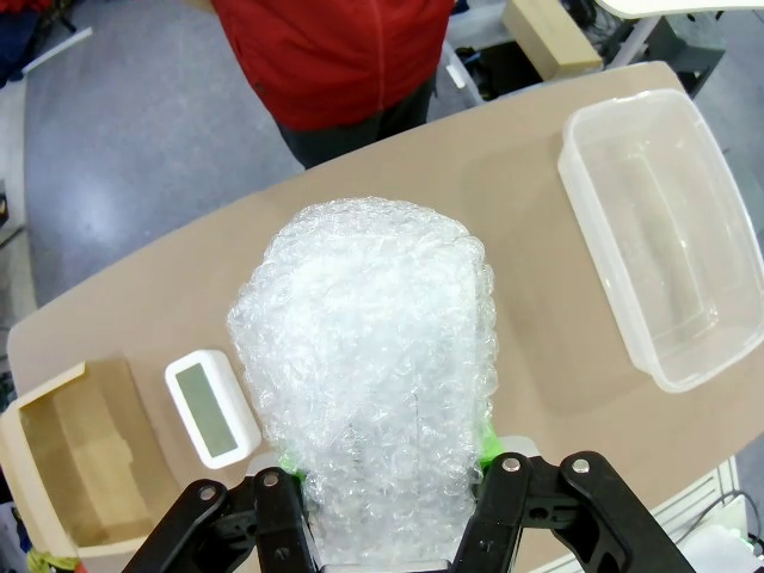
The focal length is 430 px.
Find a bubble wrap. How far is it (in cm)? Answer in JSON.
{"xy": [362, 321], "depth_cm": 9.7}
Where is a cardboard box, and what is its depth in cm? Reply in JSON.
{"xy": [540, 24], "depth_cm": 123.6}
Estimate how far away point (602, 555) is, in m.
0.079
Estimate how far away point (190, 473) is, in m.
0.507
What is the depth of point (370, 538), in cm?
11.3
